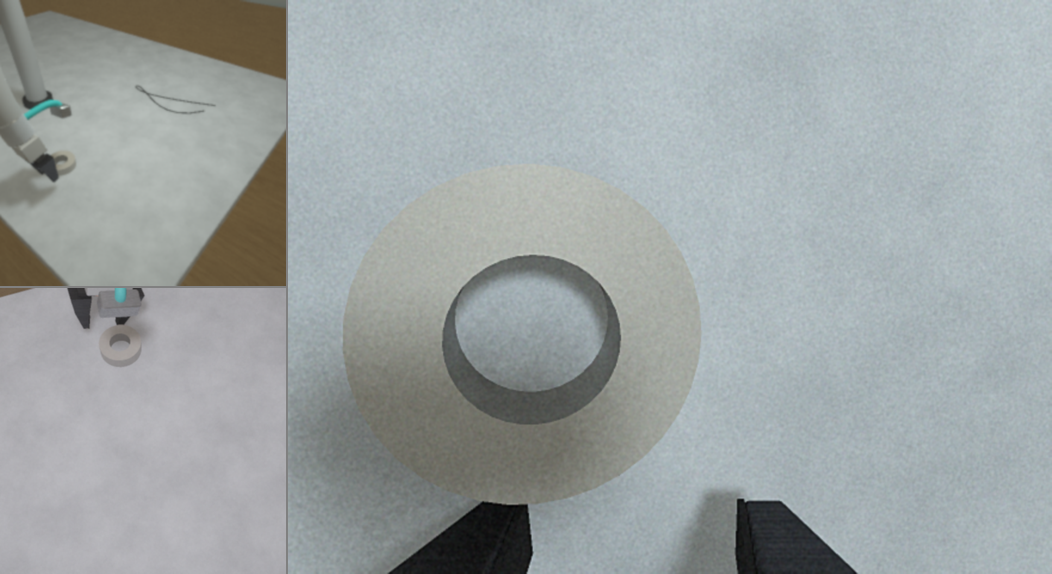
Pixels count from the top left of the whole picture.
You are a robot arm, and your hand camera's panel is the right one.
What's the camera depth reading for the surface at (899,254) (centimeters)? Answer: 14.3 centimetres
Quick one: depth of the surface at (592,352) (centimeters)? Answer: 12.9 centimetres
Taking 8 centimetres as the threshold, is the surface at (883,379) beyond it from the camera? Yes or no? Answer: yes
